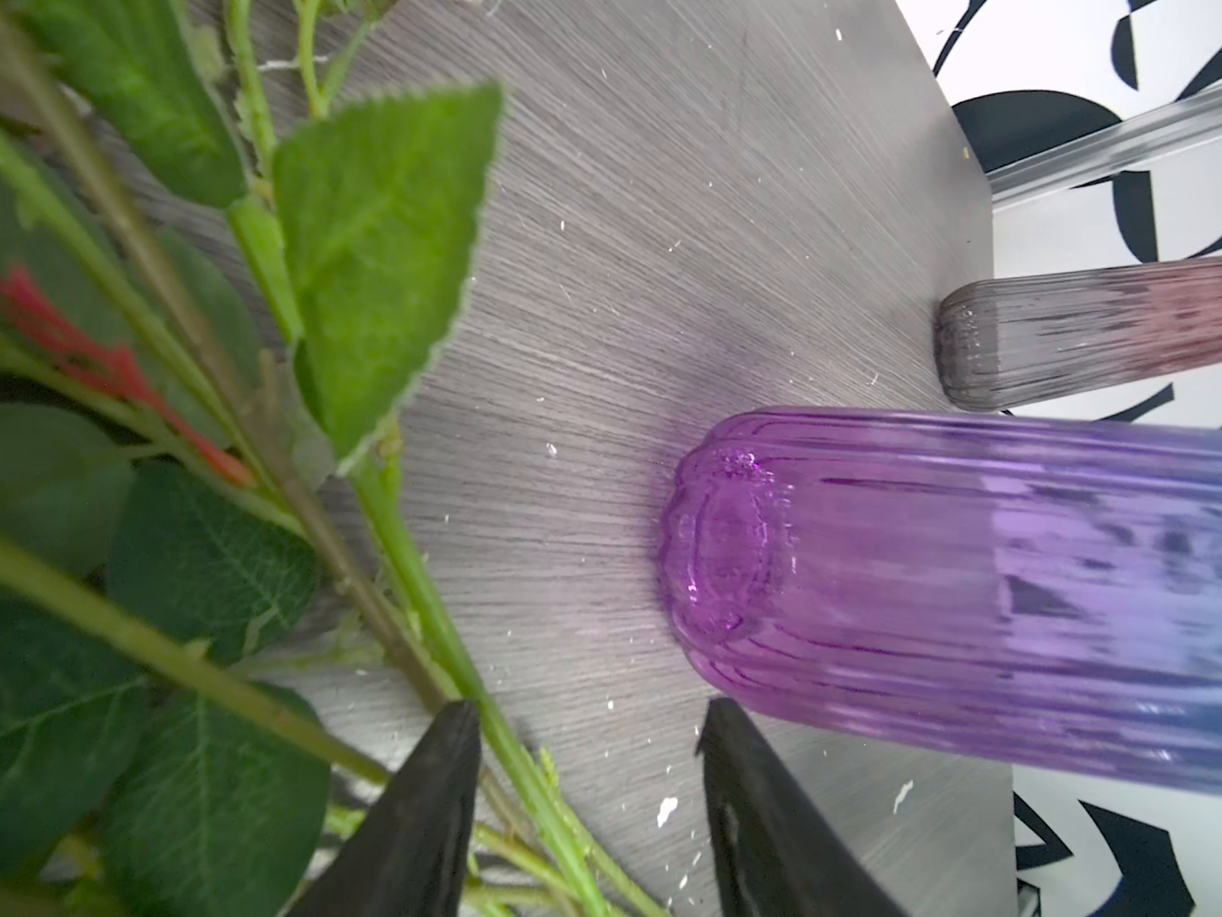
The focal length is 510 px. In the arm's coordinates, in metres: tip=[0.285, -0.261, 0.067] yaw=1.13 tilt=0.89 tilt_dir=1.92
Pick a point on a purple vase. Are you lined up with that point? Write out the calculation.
Purple vase: pixel (992, 587)
Where the gripper would land if it went straight down: (441, 665)
Gap right in the image ≈ 0.091 m
Gap up in the image ≈ 0.020 m
Image right, in the arm's axes = (cos(yaw), sin(yaw)) = (cos(1.13), sin(1.13)) = (0.427, 0.904)
Image up, in the arm's axes = (-sin(yaw), cos(yaw)) = (-0.904, 0.427)
Move = gap right × image right + gap up × image up = 0.091 × (0.427, 0.904) + 0.020 × (-0.904, 0.427) = (0.021, 0.091) m
Target = tip + move = (0.285, -0.261) + (0.021, 0.091) = (0.306, -0.170) m
Length of the move = √(0.021² + 0.091²) = 0.093 m
Lined up (within 0.02 m)? 0.093 ≥ 0.02, so no
